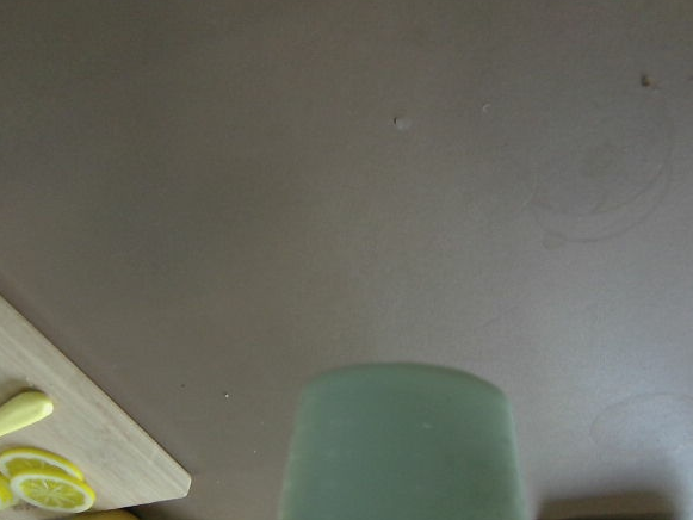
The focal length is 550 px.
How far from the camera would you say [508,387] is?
33.2 centimetres

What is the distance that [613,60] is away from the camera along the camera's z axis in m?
0.207

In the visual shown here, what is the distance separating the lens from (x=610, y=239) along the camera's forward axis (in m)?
0.260

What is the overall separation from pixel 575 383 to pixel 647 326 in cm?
5.6

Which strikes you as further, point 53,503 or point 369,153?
point 53,503

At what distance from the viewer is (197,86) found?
0.222m

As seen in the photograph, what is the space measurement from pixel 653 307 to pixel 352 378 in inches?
7.72

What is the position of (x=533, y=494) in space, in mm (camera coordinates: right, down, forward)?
(140, 175, 411)

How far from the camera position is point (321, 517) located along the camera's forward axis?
127 mm

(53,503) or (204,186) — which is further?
(53,503)

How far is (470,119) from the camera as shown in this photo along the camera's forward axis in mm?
226

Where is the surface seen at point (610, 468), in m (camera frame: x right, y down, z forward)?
(0.184, 0.145, 0.384)

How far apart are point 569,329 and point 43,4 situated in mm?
285

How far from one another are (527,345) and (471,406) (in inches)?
6.36

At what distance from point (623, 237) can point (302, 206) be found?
0.493ft

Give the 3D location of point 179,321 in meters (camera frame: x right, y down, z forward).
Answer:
(-0.095, 0.035, 0.311)

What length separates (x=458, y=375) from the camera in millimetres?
171

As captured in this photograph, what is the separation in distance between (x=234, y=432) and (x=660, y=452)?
28.8 cm

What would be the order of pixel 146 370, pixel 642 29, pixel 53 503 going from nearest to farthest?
pixel 642 29
pixel 146 370
pixel 53 503

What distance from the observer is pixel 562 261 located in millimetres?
269

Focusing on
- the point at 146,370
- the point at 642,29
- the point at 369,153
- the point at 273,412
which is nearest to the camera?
the point at 642,29

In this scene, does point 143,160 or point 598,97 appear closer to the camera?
point 598,97

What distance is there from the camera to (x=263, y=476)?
0.416 m
